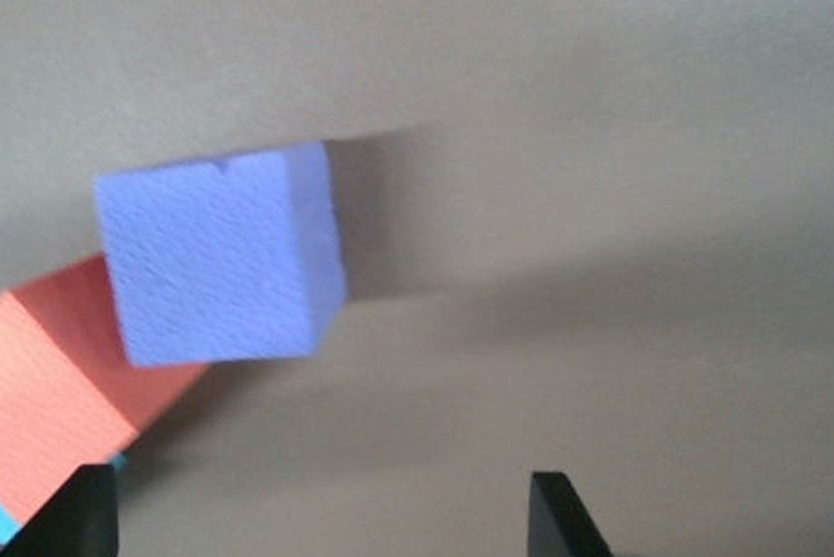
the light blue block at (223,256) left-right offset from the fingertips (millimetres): left: 31
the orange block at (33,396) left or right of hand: left
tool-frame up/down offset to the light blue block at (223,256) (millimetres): up: 54
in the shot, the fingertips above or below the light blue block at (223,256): below
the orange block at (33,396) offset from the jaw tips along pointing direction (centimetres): 5.6
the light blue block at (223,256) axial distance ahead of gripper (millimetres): 42
